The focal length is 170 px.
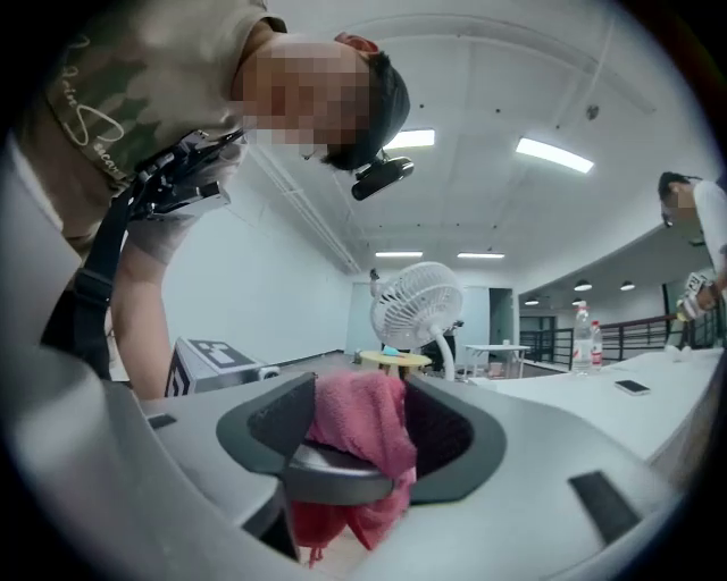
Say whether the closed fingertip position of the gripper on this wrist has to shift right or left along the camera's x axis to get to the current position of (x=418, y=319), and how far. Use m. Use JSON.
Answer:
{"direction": "right", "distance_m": 0.082}

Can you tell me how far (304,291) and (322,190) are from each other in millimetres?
2108

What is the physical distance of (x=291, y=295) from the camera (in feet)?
9.975

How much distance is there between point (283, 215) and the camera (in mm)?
2725

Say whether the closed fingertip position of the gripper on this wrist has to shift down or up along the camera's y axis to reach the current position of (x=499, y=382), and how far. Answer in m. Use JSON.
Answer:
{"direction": "down", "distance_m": 0.298}

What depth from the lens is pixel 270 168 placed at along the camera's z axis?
6.092 ft

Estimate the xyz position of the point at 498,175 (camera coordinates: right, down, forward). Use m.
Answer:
(2.426, -1.999, 2.230)

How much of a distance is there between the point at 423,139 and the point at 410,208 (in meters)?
2.311

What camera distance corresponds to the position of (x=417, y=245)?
516.0 cm

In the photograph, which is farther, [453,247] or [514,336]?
[453,247]

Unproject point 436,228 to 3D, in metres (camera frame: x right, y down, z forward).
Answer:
(1.985, -1.558, 4.186)

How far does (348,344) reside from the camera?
5.086m

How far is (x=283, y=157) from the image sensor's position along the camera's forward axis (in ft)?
7.138

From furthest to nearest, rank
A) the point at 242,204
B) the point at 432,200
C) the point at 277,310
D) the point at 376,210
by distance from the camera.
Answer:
1. the point at 376,210
2. the point at 432,200
3. the point at 277,310
4. the point at 242,204

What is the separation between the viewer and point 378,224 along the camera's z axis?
4.332 meters

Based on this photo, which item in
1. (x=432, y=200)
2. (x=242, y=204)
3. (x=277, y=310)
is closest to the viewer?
(x=242, y=204)

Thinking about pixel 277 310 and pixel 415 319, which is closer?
pixel 415 319

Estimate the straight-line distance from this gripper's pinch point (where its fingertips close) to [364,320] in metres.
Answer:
5.090

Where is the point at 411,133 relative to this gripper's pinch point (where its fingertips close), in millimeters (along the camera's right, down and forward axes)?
(500, -1579, 1206)

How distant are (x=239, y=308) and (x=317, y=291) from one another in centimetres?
193.3

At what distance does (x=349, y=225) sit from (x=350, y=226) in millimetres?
57

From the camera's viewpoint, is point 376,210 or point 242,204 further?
point 376,210

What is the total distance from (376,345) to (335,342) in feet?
3.863

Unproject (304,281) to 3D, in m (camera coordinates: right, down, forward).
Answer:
(-1.172, -0.110, 3.418)

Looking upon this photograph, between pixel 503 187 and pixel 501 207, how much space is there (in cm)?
60.8

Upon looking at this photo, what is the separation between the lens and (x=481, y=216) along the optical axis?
3.380m

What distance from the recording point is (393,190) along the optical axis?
3139 millimetres
